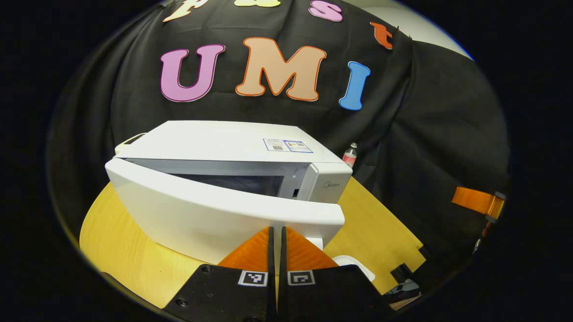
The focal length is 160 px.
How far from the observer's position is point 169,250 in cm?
21.1

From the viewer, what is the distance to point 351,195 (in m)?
0.552

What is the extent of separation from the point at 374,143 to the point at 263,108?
25.13 inches

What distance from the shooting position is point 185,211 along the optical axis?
12.0 centimetres

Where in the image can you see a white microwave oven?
(220, 150)

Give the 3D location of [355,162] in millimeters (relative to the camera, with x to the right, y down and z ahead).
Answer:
(396, 12, 833)

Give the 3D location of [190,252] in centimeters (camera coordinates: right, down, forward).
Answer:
(-14.3, 15.7, 16.3)

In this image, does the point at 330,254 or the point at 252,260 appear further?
the point at 330,254

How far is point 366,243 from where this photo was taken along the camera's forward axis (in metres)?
0.338

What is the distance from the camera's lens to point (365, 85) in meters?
0.610

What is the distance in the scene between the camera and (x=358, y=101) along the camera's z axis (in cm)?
65.6

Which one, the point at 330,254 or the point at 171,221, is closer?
the point at 171,221

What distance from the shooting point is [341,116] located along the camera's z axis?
2.254 ft

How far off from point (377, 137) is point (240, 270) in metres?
0.908

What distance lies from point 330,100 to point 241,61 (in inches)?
16.90

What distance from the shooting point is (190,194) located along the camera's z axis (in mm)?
118

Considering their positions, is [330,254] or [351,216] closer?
[330,254]

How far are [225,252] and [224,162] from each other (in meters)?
0.135
